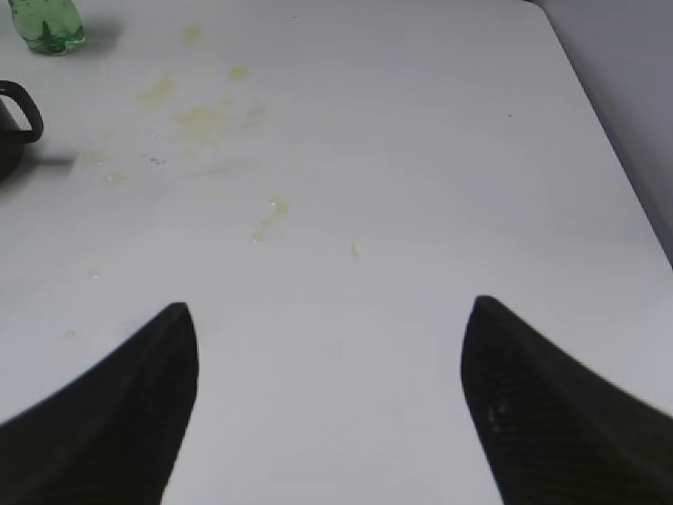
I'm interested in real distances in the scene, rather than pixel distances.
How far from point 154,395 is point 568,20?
622mm

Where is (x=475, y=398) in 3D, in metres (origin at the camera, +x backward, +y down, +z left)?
(-0.114, 0.036, -0.030)

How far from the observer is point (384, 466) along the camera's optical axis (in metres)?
0.294

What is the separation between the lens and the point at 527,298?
0.366 meters

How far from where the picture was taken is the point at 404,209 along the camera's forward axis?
41.2 cm

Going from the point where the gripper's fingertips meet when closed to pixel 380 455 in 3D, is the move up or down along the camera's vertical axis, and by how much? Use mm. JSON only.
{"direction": "down", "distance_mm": 102}

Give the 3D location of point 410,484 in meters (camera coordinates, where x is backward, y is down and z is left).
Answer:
(-0.289, 0.140, -0.040)

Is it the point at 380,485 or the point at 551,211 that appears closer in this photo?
the point at 380,485

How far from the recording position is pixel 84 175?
42.4 centimetres

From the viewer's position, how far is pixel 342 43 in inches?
21.87

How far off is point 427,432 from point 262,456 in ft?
0.318

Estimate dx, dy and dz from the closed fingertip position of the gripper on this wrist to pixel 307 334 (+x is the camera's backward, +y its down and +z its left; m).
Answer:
(-0.221, 0.041, 0.020)

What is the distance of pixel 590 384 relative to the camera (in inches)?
3.28

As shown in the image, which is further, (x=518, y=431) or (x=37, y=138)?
(x=37, y=138)

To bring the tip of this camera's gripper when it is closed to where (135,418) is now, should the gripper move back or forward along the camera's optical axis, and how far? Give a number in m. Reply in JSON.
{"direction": "back", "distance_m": 0.036}

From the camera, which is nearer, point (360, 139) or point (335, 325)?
point (335, 325)

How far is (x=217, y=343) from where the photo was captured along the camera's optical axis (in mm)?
337

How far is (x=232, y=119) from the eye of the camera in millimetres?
472

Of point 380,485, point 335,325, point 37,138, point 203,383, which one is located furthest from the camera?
point 37,138

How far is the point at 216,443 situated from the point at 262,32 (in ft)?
1.421

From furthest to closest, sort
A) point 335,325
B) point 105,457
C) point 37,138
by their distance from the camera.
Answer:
point 37,138
point 335,325
point 105,457

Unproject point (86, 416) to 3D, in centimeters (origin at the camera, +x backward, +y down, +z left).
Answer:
(-7.5, 2.6, 3.6)

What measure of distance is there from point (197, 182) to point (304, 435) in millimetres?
221

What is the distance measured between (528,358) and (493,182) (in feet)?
1.187

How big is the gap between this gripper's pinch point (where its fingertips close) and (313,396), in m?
0.211

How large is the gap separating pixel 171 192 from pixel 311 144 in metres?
0.126

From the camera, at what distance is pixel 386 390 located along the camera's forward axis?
32.1 centimetres
